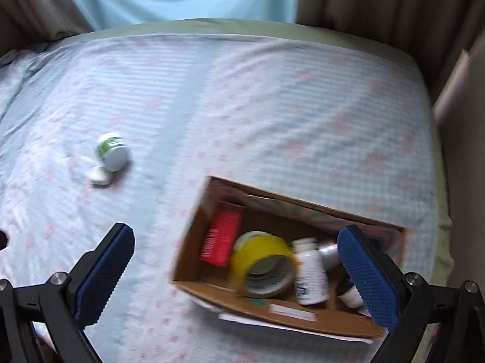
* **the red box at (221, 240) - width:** 45 mm.
